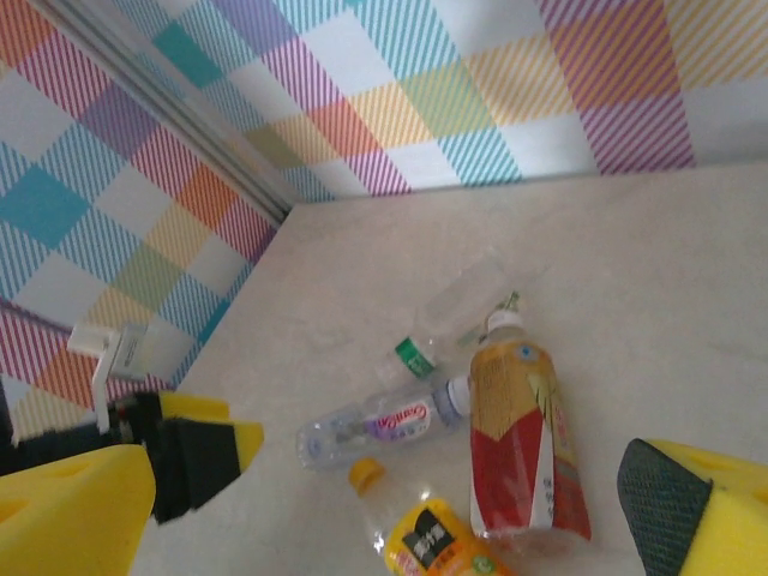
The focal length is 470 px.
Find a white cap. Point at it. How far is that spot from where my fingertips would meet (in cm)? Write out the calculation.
Where the fingertips would meet: at (385, 467), depth ≈ 9.3 cm
White cap: at (457, 384), depth ≈ 39.8 cm
Forward = object depth − fingertip depth = 39.8 − 9.3 = 30.5 cm
Right of the fingertips ≈ 6.5 cm
Down from the fingertips ≈ 4.5 cm
Distance = √(forward² + right² + down²) = √(30.5² + 6.5² + 4.5²) = 31.5 cm
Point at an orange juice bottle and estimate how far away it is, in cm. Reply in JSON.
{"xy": [417, 533], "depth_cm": 32.4}
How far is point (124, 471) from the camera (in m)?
0.084
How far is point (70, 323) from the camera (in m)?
0.692
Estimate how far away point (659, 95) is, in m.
0.401
